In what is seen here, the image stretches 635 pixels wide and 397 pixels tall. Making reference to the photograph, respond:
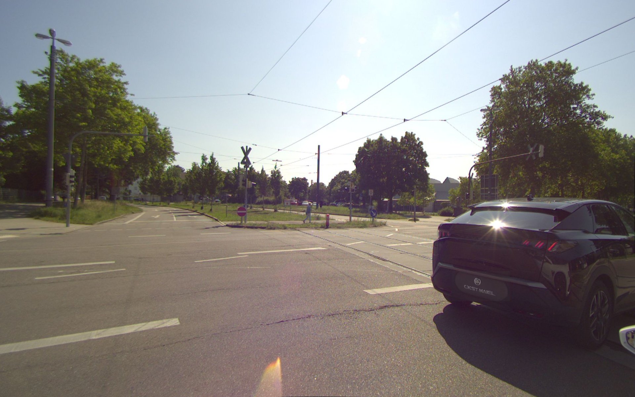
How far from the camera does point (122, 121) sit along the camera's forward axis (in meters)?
27.7

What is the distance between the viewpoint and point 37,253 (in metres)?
8.14

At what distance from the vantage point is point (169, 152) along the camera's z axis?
55237 mm

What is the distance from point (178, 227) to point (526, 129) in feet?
115

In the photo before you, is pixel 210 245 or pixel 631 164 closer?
pixel 210 245

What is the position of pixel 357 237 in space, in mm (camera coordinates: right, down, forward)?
(1523, 1436, 13198)

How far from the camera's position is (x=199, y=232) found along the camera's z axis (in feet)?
46.8

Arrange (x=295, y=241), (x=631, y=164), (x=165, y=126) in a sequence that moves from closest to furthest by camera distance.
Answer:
(x=295, y=241), (x=165, y=126), (x=631, y=164)

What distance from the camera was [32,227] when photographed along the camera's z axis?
1546cm

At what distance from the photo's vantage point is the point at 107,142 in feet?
101

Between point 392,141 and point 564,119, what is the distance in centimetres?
2123

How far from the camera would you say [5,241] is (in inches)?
422

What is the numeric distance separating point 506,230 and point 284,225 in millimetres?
15582

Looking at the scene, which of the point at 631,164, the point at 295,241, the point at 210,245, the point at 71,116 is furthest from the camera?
the point at 631,164

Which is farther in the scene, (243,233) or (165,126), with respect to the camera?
(165,126)

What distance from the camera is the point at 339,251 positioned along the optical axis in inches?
364

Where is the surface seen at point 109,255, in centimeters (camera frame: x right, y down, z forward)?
(-512, 129, 791)

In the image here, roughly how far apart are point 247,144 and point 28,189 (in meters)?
39.2

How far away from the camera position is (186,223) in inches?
748

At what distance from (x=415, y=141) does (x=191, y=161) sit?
119ft

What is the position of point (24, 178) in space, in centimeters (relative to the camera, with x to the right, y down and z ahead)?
(-3840, -286, 4237)

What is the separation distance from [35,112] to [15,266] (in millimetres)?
29688

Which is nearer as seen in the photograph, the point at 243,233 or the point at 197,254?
the point at 197,254
